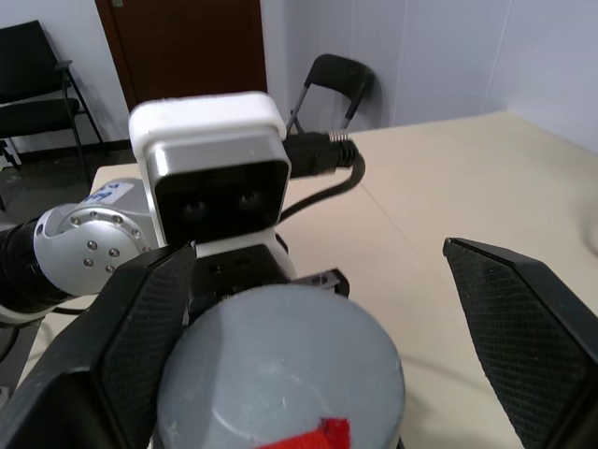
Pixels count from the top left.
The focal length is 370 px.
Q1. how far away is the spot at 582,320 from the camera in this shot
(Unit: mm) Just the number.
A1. 61

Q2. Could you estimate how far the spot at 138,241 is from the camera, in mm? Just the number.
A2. 192

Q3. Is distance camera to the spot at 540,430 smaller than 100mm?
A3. yep

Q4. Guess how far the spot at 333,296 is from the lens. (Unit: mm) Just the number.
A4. 86

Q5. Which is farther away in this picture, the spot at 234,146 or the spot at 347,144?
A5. spot at 347,144

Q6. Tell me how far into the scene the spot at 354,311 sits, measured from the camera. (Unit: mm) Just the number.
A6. 82

